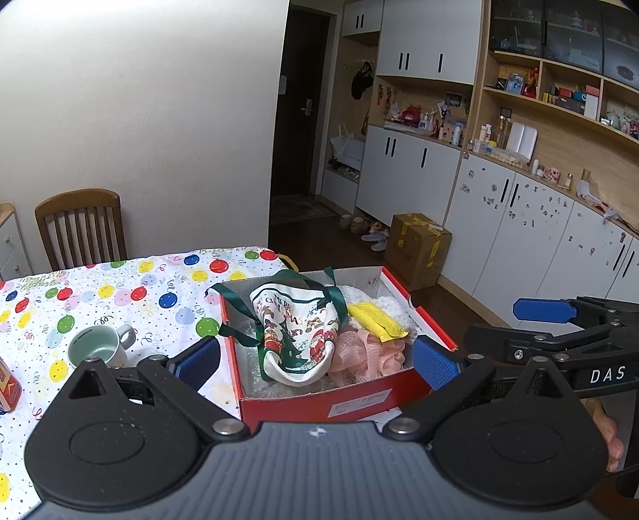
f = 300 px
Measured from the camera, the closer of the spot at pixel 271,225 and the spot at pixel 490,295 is the spot at pixel 490,295.
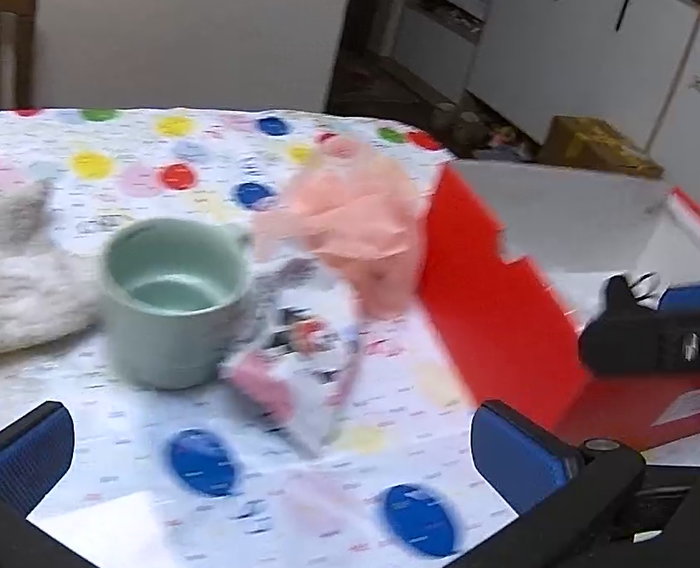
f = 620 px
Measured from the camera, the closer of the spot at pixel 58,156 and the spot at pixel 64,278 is the spot at pixel 64,278.
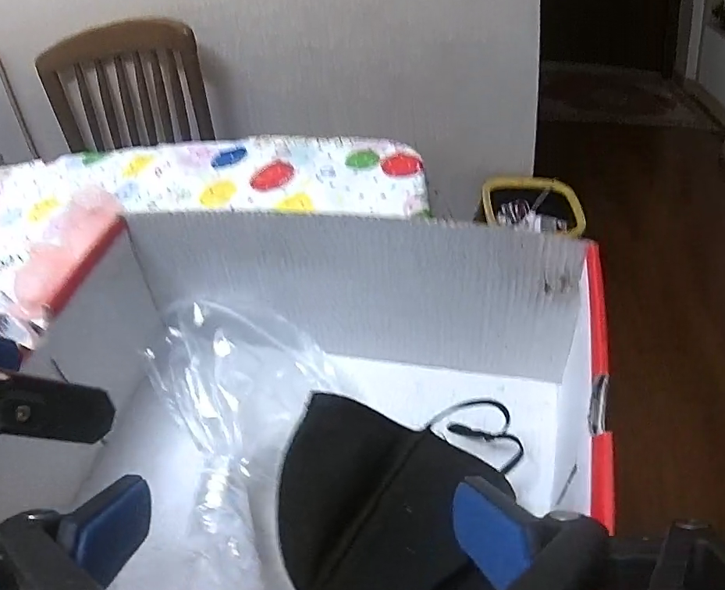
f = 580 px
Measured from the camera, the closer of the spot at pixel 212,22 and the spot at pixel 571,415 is the spot at pixel 571,415.
